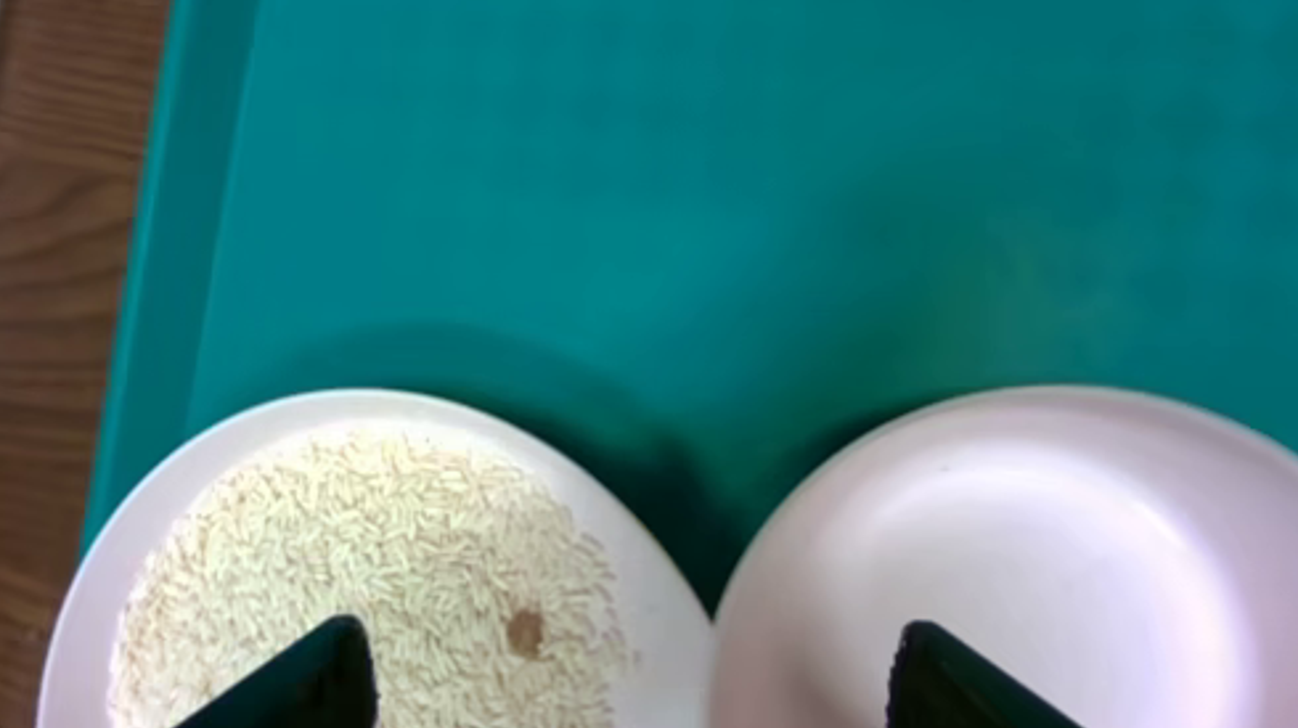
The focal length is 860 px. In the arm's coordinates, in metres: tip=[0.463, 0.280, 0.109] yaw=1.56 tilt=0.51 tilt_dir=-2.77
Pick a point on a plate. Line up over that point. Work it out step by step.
Plate: at (631, 573)
Spot straight below the gripper: (723, 517)
Gap right in the picture ~ -0.019 m
Gap up in the picture ~ -0.011 m
Picture right, in the arm's axes = (cos(yaw), sin(yaw)) = (cos(1.56), sin(1.56)) = (0.011, 1.000)
Picture up, in the arm's axes = (-sin(yaw), cos(yaw)) = (-1.000, 0.011)
Move = gap right * picture right + gap up * picture up = -0.019 * (0.011, 1.000) + (-0.011) * (-1.000, 0.011) = (0.011, -0.019) m
New position = tip + move = (0.463, 0.280) + (0.011, -0.019) = (0.474, 0.261) m
Distance to move = sqrt(0.011**2 + (-0.019)**2) = 0.022 m
Lined up before moving (within 0.02 m)? 0.022 >= 0.02, so no
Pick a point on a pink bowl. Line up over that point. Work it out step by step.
Pink bowl: at (1087, 570)
Spot straight below the gripper: (723, 517)
Gap right in the picture ~ 0.077 m
Gap up in the picture ~ -0.007 m
Picture right, in the arm's axes = (cos(yaw), sin(yaw)) = (cos(1.56), sin(1.56)) = (0.011, 1.000)
Picture up, in the arm's axes = (-sin(yaw), cos(yaw)) = (-1.000, 0.011)
Move = gap right * picture right + gap up * picture up = 0.077 * (0.011, 1.000) + (-0.007) * (-1.000, 0.011) = (0.008, 0.077) m
New position = tip + move = (0.463, 0.280) + (0.008, 0.077) = (0.471, 0.357) m
Distance to move = sqrt(0.008**2 + 0.077**2) = 0.077 m
Lined up before moving (within 0.02 m)? 0.077 >= 0.02, so no
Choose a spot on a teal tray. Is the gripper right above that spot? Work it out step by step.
Teal tray: at (796, 144)
Spot straight below the gripper: (723, 517)
Gap right in the picture ~ 0.016 m
Gap up in the picture ~ 0.087 m
Picture right, in the arm's axes = (cos(yaw), sin(yaw)) = (cos(1.56), sin(1.56)) = (0.011, 1.000)
Picture up, in the arm's axes = (-sin(yaw), cos(yaw)) = (-1.000, 0.011)
Move = gap right * picture right + gap up * picture up = 0.016 * (0.011, 1.000) + 0.087 * (-1.000, 0.011) = (-0.087, 0.017) m
New position = tip + move = (0.463, 0.280) + (-0.087, 0.017) = (0.376, 0.297) m
Distance to move = sqrt((-0.087)**2 + 0.017**2) = 0.089 m
Lined up (within 0.02 m)? 0.089 >= 0.02, so no
